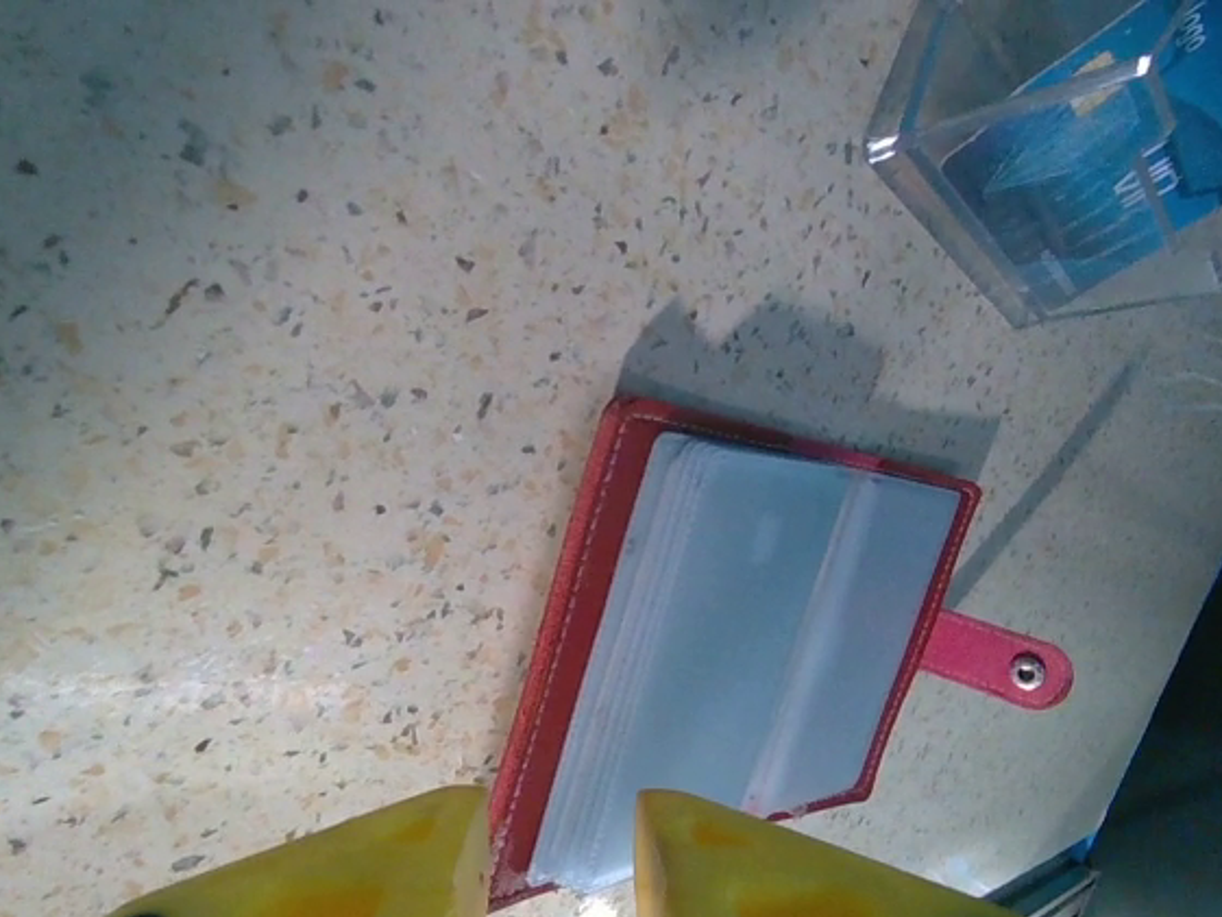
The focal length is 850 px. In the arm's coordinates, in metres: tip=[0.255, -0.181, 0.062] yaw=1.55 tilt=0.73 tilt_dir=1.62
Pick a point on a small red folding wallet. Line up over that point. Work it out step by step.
Small red folding wallet: at (793, 491)
Going straight down, the gripper lands at: (333, 639)
Offset right in the image: about 0.097 m
Offset up in the image: about 0.003 m
Image right, in the arm's axes = (cos(yaw), sin(yaw)) = (cos(1.55), sin(1.55)) = (0.021, 1.000)
Image up, in the arm's axes = (-sin(yaw), cos(yaw)) = (-1.000, 0.021)
Move = offset right * image right + offset up * image up = 0.097 * (0.021, 1.000) + 0.003 * (-1.000, 0.021) = (-0.001, 0.097) m
Target = tip + move = (0.255, -0.181) + (-0.001, 0.097) = (0.254, -0.084) m
Distance to move = sqrt((-0.001)^2 + 0.097^2) = 0.097 m
Lined up already (within 0.02 m)? 0.097 >= 0.02, so no
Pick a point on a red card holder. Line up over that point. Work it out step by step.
Red card holder: at (1020, 669)
Going straight down, the gripper lands at: (333, 639)
Offset right in the image: about 0.205 m
Offset up in the image: about -0.081 m
Image right, in the arm's axes = (cos(yaw), sin(yaw)) = (cos(1.55), sin(1.55)) = (0.021, 1.000)
Image up, in the arm's axes = (-sin(yaw), cos(yaw)) = (-1.000, 0.021)
Move = offset right * image right + offset up * image up = 0.205 * (0.021, 1.000) + (-0.081) * (-1.000, 0.021) = (0.085, 0.203) m
Target = tip + move = (0.255, -0.181) + (0.085, 0.203) = (0.340, 0.022) m
Distance to move = sqrt(0.085^2 + 0.203^2) = 0.220 m
Lined up already (within 0.02 m)? 0.220 >= 0.02, so no
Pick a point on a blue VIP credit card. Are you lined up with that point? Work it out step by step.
Blue VIP credit card: at (1051, 179)
Going straight down, the gripper lands at: (333, 639)
Offset right in the image: about 0.168 m
Offset up in the image: about 0.061 m
Image right, in the arm's axes = (cos(yaw), sin(yaw)) = (cos(1.55), sin(1.55)) = (0.021, 1.000)
Image up, in the arm's axes = (-sin(yaw), cos(yaw)) = (-1.000, 0.021)
Move = offset right * image right + offset up * image up = 0.168 * (0.021, 1.000) + 0.061 * (-1.000, 0.021) = (-0.057, 0.169) m
Target = tip + move = (0.255, -0.181) + (-0.057, 0.169) = (0.198, -0.012) m
Distance to move = sqrt((-0.057)^2 + 0.169^2) = 0.178 m
Lined up (within 0.02 m)? 0.178 >= 0.02, so no
